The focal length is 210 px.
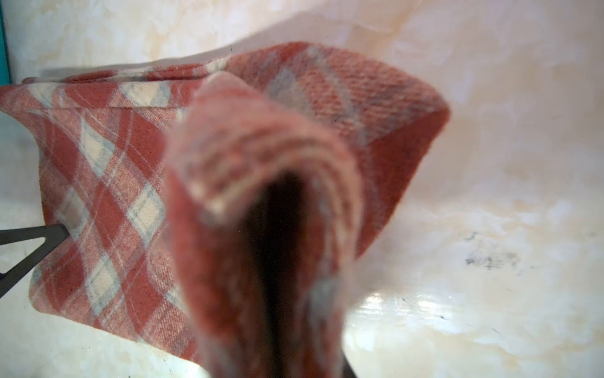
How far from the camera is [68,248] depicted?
0.259 meters

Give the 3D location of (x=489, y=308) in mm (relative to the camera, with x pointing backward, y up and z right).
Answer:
(-134, -76, 124)

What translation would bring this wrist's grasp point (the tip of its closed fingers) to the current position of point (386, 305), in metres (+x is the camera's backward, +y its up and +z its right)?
(-0.059, -0.035, 0.068)

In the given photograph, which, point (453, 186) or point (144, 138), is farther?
point (144, 138)

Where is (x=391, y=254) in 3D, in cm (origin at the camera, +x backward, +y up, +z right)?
(-14.9, -4.9, 6.9)

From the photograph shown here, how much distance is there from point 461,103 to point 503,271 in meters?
0.100

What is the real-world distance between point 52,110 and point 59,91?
0.032 m

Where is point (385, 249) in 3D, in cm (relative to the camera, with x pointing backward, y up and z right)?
(-15.1, -4.6, 6.5)

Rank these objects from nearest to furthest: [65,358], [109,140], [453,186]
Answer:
[453,186] < [109,140] < [65,358]

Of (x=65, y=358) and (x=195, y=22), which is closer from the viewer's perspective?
(x=195, y=22)

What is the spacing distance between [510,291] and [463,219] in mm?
48

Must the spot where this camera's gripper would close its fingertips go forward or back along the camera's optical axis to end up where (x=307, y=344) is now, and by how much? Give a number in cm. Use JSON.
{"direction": "back", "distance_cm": 3.0}

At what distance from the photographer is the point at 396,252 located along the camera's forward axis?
0.487 feet

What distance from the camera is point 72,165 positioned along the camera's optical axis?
24.3 cm

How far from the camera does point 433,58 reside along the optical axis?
13.1cm

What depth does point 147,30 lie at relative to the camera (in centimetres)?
20.2

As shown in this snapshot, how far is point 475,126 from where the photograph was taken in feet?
0.419

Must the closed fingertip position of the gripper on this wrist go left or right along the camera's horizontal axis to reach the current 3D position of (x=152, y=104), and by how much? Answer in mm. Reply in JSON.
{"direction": "left", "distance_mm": 126}

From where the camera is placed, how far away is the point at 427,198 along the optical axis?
13.9 cm

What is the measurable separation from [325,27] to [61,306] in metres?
0.417

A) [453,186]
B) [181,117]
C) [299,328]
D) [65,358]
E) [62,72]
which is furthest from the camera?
[65,358]

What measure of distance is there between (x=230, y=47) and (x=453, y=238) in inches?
8.35

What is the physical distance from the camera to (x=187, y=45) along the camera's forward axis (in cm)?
18.9

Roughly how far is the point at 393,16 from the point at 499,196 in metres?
0.123

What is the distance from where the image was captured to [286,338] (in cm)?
6.6

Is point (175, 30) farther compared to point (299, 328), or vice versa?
point (175, 30)

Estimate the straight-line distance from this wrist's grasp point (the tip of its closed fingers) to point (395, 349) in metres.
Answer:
0.116
